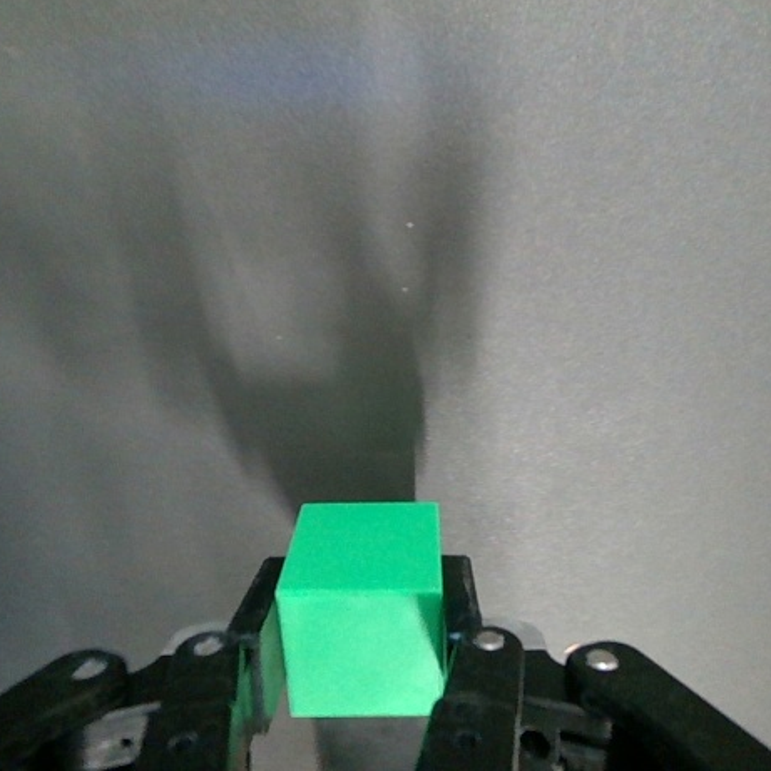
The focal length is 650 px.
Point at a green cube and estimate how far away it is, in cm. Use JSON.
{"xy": [360, 587], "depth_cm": 13.7}
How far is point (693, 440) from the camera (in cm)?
17.8
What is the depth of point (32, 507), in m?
0.18
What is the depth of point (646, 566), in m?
0.20
